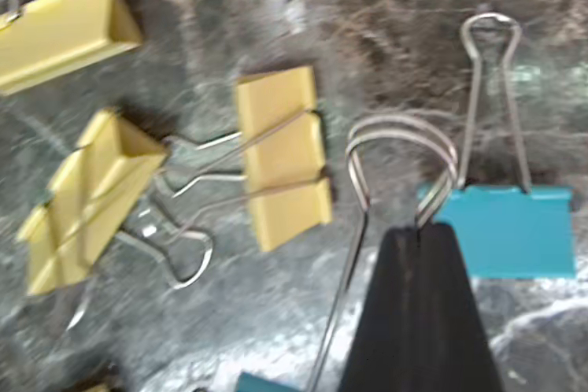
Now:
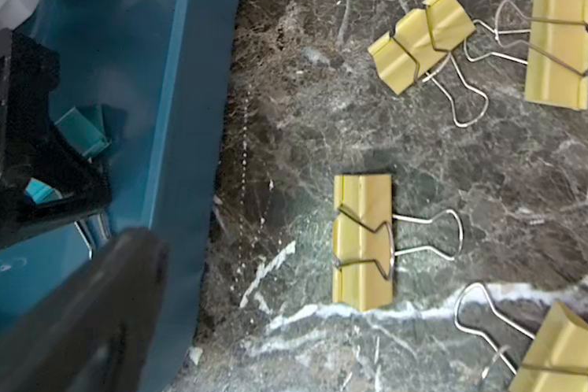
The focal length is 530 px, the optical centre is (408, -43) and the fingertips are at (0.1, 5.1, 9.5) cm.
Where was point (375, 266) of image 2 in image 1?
out of view
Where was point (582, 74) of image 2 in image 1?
[315, 178]
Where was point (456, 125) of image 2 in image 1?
[177, 286]
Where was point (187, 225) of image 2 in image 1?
out of view
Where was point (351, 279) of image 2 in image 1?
out of view
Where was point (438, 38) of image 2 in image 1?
[111, 195]
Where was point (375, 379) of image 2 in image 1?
out of view
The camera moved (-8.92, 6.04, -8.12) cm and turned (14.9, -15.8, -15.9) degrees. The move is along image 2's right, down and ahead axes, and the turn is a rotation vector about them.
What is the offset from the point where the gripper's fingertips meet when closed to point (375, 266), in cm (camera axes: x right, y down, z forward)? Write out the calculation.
Same point in image 1: out of view, so can't triangulate
Depth ≈ 23.3 cm
Right of the camera ≈ -1.4 cm
Down from the camera ≈ 12.7 cm
Offset = (right, down, depth) - fingertips = (-1.4, 12.7, 23.3) - (0.1, 5.1, 9.5) = (-1.5, 7.6, 13.8) cm
Would the fingertips close on that exact spot? no
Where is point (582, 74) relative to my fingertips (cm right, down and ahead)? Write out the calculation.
Same point in image 1: (315, 178)
Lens distortion: small
Corrected for the turn = (315, 178) rotated by (-14.9, 15.8, 15.9) degrees = (373, 334)
Shift in y = 334 - 74 = 260 px
Pixels from centre = 334 - (-43) = 377 px
Depth = (focal length × move down - pixels from centre × move ahead) / shift = (530 × 6.04 - 377 × (-8.12)) / 260 = (3201.2 - (-3061.24)) / 260 = 6262.44 / 260 = 24.1 cm
Right of the camera ≈ 7.9 cm
Down from the camera ≈ 4.9 cm
Offset = (right, down, depth) - fingertips = (7.9, 4.9, 24.1) - (0.1, 5.1, 9.5) = (7.8, -0.2, 14.6) cm
Would the fingertips close on that exact spot? no
